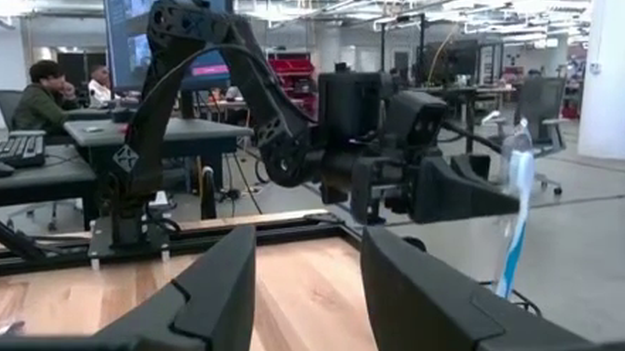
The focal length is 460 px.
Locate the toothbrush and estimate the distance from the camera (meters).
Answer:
(513,244), 0.371 meters

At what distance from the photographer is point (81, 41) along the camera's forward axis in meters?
5.364

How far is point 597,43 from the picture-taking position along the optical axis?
17.728ft

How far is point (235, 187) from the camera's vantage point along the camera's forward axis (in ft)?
14.563

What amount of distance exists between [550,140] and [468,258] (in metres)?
2.033

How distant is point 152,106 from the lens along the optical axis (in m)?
0.641

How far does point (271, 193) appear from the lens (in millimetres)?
4290

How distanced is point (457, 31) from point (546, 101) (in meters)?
2.025

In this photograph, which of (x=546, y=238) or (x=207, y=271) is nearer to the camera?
(x=207, y=271)

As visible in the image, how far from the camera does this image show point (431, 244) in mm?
3203

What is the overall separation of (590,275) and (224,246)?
312.0cm

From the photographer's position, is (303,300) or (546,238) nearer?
(303,300)

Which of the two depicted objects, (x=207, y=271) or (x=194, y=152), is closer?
(x=207, y=271)

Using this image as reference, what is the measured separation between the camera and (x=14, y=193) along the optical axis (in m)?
0.965

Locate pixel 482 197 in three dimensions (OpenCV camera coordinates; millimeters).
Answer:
(137, 18, 392)

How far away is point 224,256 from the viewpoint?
0.282 feet

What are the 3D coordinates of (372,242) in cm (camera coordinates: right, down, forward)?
(1.2, 1.4, 9.9)

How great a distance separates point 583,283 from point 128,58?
8.409 feet
